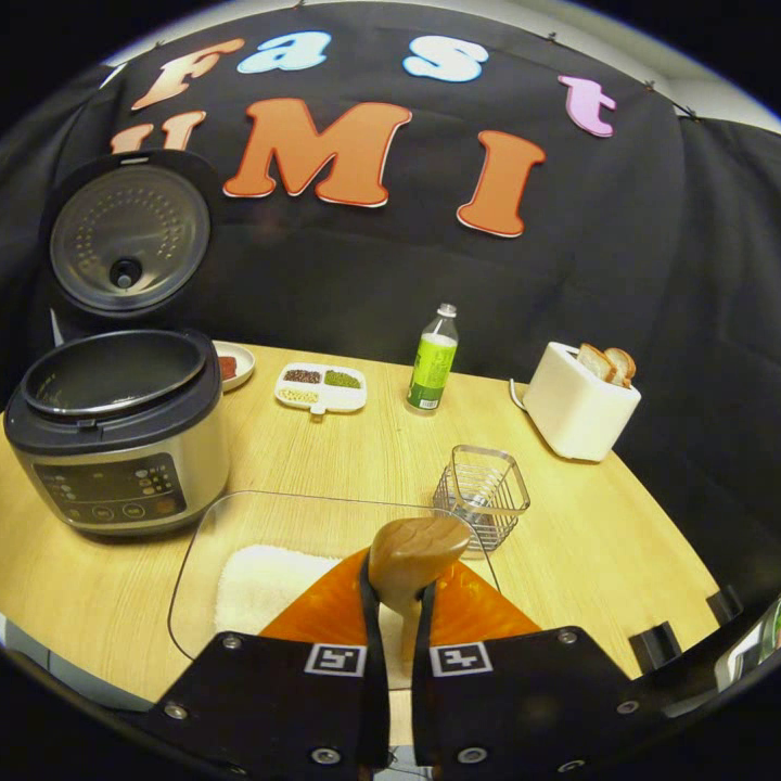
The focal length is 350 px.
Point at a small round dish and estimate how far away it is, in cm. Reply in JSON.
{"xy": [230, 350], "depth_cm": 66.9}
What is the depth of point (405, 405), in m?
0.602
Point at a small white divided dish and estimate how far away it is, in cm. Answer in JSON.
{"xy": [321, 397], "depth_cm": 56.5}
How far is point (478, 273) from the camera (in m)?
0.705
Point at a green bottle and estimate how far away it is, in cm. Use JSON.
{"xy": [437, 348], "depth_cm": 52.7}
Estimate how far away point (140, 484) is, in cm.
20.9
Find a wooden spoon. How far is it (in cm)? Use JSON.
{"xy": [418, 543], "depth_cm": 10.5}
